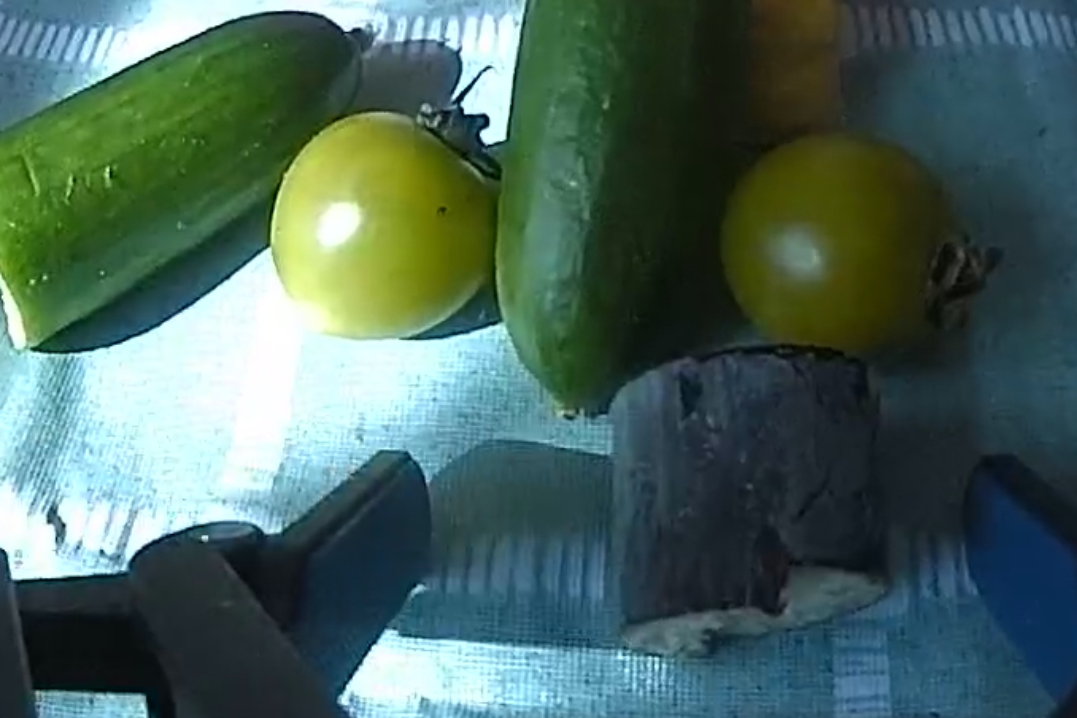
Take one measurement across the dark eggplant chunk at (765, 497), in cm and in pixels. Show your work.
True size ≈ 3.3 cm
Opposite edges: (612, 505), (880, 492)
Size in pixels = √((880 − 612)² + (505 − 492)²) = 268 px
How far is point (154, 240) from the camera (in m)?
0.174
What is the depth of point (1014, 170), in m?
0.203
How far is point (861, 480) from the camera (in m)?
0.139
